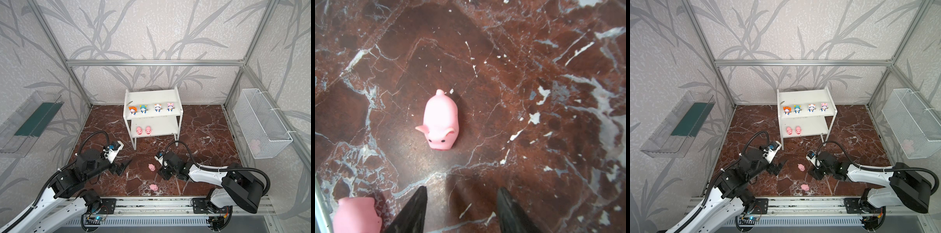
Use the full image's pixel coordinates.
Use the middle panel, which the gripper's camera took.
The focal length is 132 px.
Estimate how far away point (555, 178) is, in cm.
10.7
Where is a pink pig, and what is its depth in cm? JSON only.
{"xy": [440, 120], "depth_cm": 10.9}
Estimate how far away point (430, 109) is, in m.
0.113
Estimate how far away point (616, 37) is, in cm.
11.8
